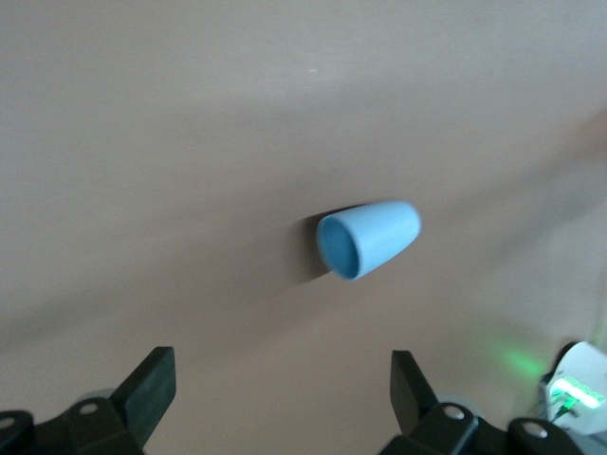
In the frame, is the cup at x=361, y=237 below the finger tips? no
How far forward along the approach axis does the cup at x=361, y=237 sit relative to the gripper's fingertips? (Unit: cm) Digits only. 21.8
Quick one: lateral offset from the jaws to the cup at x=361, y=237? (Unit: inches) 2.6 to the right
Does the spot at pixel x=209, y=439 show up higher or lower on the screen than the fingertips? lower
